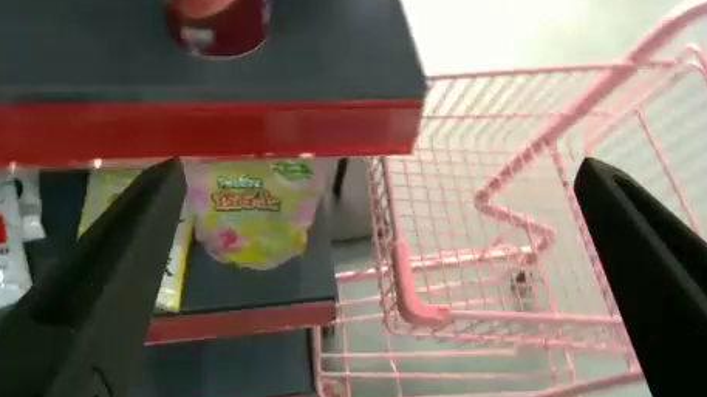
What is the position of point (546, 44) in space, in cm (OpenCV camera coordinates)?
(68.4, -54.9, 180.2)

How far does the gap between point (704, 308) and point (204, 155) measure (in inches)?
10.93

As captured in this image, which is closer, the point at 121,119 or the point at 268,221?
the point at 121,119

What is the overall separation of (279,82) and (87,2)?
137 millimetres

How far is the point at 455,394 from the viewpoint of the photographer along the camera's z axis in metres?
1.14

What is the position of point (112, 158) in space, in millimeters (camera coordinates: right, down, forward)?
(-145, -24, 298)

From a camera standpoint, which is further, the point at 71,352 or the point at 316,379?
the point at 316,379

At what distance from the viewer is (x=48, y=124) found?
0.908ft

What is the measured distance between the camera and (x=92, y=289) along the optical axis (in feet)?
0.27

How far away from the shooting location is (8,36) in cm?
29.0

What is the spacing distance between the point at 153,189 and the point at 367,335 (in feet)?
3.55

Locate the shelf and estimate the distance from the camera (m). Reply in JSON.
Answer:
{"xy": [30, 8], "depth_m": 0.304}

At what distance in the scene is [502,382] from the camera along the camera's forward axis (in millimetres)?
1175

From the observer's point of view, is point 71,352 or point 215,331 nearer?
point 71,352

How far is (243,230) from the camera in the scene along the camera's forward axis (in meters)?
0.64

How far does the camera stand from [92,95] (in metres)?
0.28

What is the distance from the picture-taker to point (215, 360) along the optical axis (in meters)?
1.00

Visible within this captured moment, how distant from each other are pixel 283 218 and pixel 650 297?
0.56 meters

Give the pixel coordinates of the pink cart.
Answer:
(557,74)
